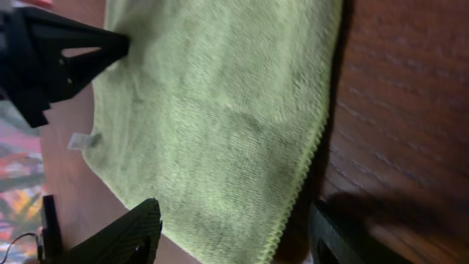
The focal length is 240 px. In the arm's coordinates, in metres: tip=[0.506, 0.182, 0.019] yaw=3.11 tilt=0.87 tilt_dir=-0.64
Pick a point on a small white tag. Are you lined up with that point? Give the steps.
Small white tag: pixel (80, 143)
Spot straight below the gripper: (265, 207)
Error right in the picture ≈ -0.291 m
Error up in the picture ≈ 0.023 m
Picture right, in the arm's axes = (cos(yaw), sin(yaw)) = (cos(3.11), sin(3.11)) = (-1.000, 0.032)
Picture up, in the arm's axes = (-sin(yaw), cos(yaw)) = (-0.032, -1.000)
Move = error right × picture right + error up × picture up = -0.291 × (-1.000, 0.032) + 0.023 × (-0.032, -1.000) = (0.290, -0.032) m
New position = tip + move = (0.506, 0.182) + (0.290, -0.032) = (0.796, 0.150) m
Distance to move = √(0.290² + (-0.032)²) = 0.292 m
Lined up (within 0.02 m)? 0.292 ≥ 0.02, so no
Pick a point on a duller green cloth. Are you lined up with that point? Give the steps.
Duller green cloth: pixel (212, 98)
Spot straight below the gripper: (265, 207)
Error right in the picture ≈ -0.043 m
Error up in the picture ≈ 0.056 m
Picture right, in the arm's axes = (cos(yaw), sin(yaw)) = (cos(3.11), sin(3.11)) = (-1.000, 0.032)
Picture up, in the arm's axes = (-sin(yaw), cos(yaw)) = (-0.032, -1.000)
Move = error right × picture right + error up × picture up = -0.043 × (-1.000, 0.032) + 0.056 × (-0.032, -1.000) = (0.041, -0.057) m
New position = tip + move = (0.506, 0.182) + (0.041, -0.057) = (0.547, 0.125) m
Distance to move = √(0.041² + (-0.057)²) = 0.070 m
Lined up (within 0.02 m)? 0.070 ≥ 0.02, so no
